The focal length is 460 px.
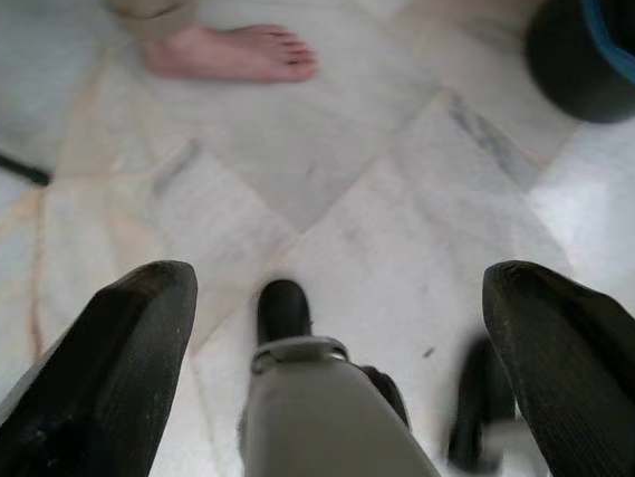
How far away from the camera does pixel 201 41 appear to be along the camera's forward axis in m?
0.593

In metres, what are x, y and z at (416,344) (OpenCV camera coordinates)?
(0.135, 0.145, 0.622)

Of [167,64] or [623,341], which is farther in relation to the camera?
[167,64]

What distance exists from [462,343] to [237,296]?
316 mm

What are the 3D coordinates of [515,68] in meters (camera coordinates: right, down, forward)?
(0.317, -0.273, 0.737)

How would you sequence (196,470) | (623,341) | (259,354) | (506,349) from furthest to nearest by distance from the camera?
(196,470) → (259,354) → (506,349) → (623,341)

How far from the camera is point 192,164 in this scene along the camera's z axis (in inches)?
24.78

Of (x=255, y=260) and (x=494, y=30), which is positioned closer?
(x=255, y=260)

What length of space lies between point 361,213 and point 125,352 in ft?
1.925

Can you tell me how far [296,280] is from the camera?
619mm

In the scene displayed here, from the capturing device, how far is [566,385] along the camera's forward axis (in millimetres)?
73

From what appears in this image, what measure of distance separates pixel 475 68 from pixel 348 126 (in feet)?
0.788

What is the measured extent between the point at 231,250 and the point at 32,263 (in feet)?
0.850

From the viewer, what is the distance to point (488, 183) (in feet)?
2.209

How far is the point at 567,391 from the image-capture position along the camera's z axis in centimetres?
7.3

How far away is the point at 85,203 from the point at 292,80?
0.335m

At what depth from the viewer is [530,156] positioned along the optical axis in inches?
27.22

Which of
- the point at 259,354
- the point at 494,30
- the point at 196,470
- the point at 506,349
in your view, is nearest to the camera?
the point at 506,349

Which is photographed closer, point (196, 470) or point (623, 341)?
point (623, 341)

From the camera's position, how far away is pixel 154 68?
63.3 centimetres

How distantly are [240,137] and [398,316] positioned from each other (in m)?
0.333

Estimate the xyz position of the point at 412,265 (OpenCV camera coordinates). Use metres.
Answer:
(0.132, 0.037, 0.639)

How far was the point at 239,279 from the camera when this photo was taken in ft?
2.007
